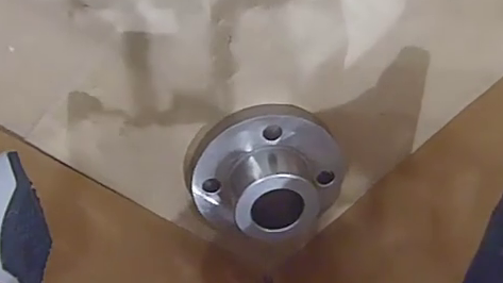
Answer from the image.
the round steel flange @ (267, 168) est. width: 6.6 centimeters.
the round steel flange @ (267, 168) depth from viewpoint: 20.3 centimeters.
